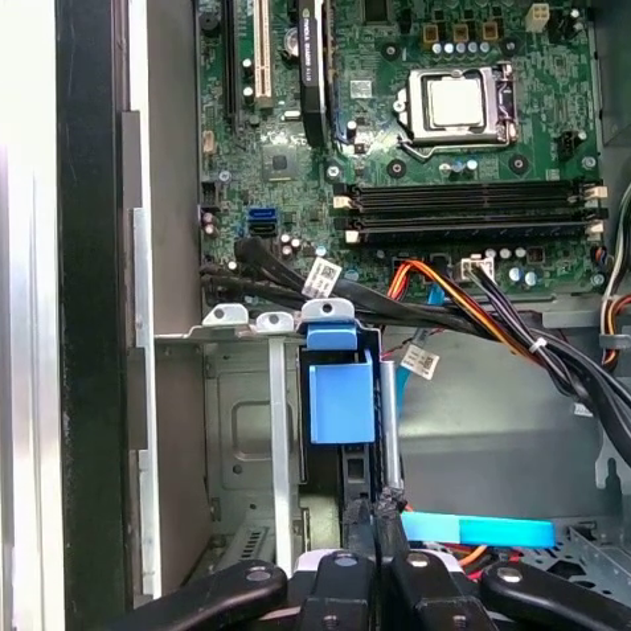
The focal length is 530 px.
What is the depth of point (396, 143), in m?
0.319
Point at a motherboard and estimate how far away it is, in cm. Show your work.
Position in the image: (378, 128)
Edges: (200, 147), (598, 147)
Span in pixels = 598 - 200 = 398 px
True span ≈ 24.5 cm
Depth = focal length * true span / span in pixels = 530 * 24.5 / 398 = 32.6 cm
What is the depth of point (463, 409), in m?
0.329
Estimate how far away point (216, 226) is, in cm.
31.3
